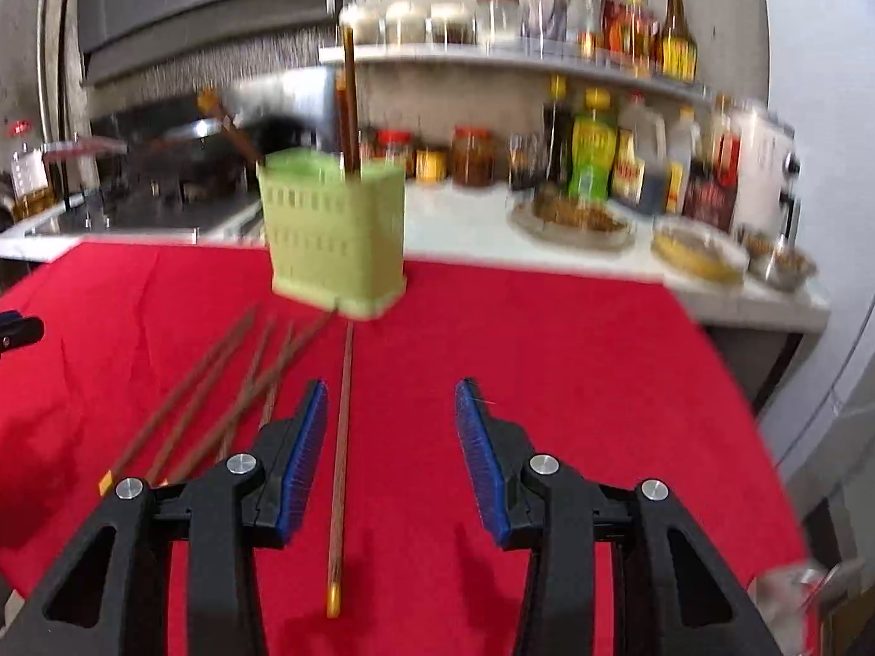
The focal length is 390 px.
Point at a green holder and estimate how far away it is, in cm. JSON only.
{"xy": [333, 231], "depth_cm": 34.5}
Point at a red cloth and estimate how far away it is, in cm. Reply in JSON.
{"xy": [615, 386], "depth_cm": 27.4}
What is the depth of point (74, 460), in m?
0.203
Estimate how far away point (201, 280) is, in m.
0.441
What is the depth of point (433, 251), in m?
0.511
